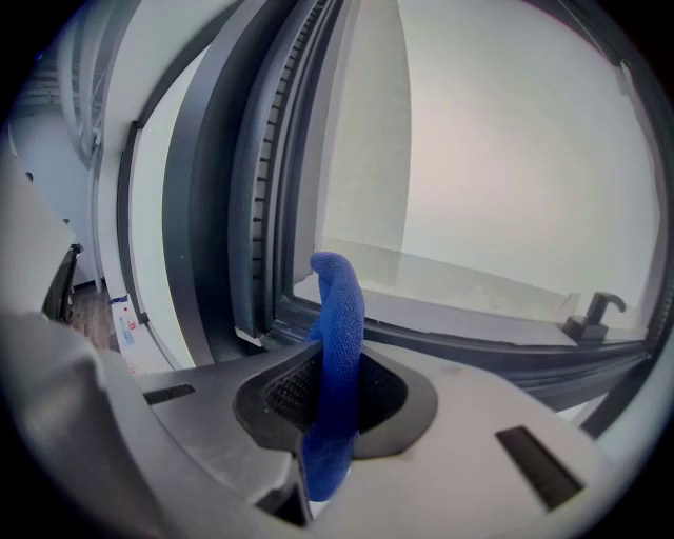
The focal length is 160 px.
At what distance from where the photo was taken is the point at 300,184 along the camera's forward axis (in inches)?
4.67

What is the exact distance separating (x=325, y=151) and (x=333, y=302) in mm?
151

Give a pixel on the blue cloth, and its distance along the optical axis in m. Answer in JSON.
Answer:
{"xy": [338, 305], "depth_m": 0.086}

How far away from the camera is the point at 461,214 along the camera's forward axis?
4.97 inches

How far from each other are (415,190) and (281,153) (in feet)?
0.400

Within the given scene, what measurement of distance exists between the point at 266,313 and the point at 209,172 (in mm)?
119

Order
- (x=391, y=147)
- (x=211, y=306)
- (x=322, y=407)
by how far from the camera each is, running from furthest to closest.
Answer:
(x=391, y=147) > (x=211, y=306) > (x=322, y=407)

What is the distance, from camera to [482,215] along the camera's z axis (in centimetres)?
11.9

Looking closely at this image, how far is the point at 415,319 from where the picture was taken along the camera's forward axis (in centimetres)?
12.2

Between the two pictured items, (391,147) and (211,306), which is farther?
(391,147)

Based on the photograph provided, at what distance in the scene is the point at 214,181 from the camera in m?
0.088

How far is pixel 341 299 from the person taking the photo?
88 millimetres

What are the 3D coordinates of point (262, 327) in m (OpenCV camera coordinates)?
(-0.067, 0.055, 0.125)

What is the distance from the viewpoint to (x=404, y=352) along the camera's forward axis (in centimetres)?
8.4

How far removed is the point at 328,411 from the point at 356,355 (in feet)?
0.142

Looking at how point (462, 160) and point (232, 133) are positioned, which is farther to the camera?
point (462, 160)

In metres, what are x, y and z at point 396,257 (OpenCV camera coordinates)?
(0.057, -0.007, 0.154)

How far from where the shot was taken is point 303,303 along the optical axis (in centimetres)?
13.4
